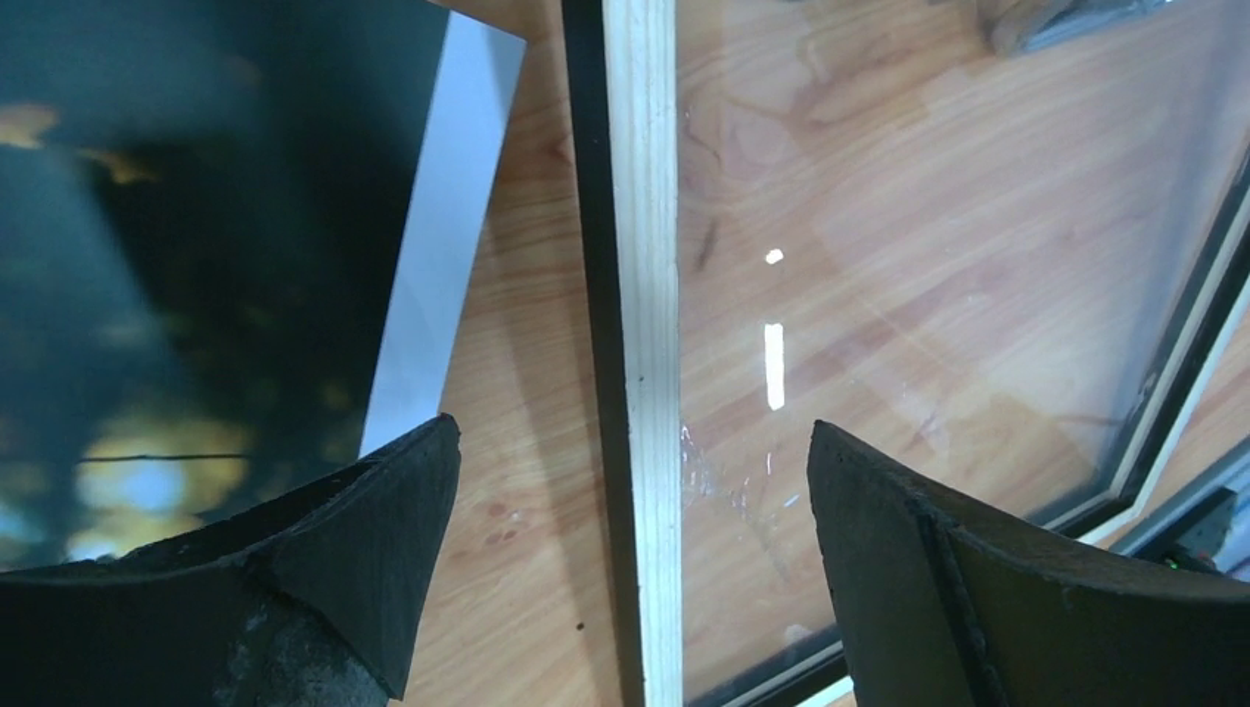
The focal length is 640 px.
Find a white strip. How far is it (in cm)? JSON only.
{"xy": [479, 65], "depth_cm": 13.8}
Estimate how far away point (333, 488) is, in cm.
9.9
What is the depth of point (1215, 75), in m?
0.296
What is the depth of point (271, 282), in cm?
13.6
